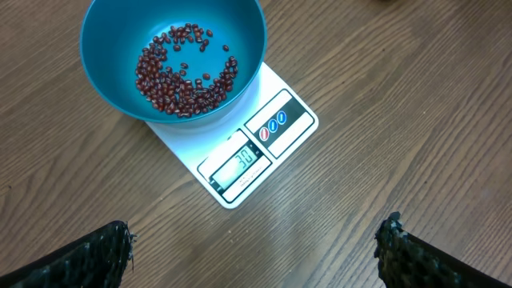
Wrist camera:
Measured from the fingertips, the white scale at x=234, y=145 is 20.6 cm away.
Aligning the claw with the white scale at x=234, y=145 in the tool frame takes 2.6 cm to the left and 5.9 cm down.
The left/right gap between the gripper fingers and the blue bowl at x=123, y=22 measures 13.8 cm to the left.
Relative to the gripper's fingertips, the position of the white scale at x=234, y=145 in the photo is higher.
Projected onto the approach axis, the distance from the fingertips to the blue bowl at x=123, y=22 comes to 22.5 cm.
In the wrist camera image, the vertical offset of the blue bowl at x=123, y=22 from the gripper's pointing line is 6.8 cm up.
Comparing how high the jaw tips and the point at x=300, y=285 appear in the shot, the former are higher.
